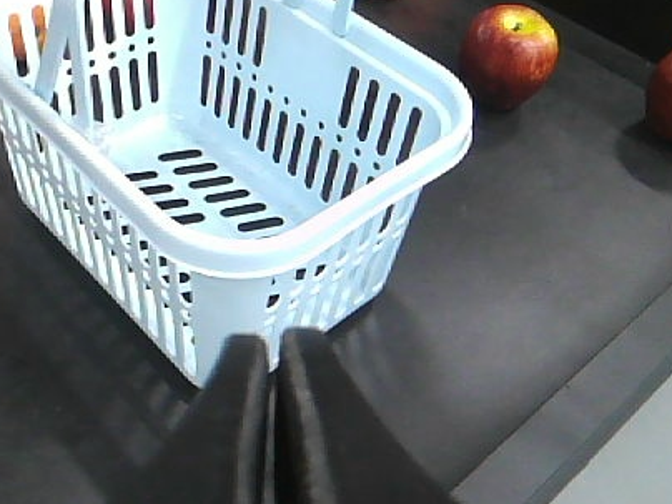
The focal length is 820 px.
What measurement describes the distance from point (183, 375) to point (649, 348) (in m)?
0.249

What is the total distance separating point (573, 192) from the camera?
24.48 inches

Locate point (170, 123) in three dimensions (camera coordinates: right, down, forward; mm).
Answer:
(-125, -97, 608)

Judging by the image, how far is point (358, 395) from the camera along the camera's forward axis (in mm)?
96

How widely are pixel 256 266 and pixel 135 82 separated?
0.313 metres

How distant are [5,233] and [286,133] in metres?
0.196

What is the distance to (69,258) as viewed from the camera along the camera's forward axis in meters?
0.514

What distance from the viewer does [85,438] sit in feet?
1.426

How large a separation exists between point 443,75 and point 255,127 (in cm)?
17.1

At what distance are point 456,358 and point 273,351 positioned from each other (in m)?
0.135

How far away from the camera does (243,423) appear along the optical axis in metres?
0.089

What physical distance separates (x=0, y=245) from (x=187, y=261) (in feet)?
0.744

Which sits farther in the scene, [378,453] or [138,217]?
[138,217]

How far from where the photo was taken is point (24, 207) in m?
0.540

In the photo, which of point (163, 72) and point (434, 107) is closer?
point (434, 107)

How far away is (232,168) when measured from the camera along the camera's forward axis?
0.589 meters

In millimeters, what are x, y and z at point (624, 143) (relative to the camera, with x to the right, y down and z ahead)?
(229, -87, 669)

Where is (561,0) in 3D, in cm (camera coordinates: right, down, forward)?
(21.8, -24.4, 79.6)

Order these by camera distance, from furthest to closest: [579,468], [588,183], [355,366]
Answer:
[588,183], [355,366], [579,468]

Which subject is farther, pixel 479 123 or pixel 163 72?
pixel 479 123

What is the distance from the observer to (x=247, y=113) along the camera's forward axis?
1.937 feet

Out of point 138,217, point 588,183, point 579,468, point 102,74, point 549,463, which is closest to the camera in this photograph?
point 138,217

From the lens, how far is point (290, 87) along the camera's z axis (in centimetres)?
52.7
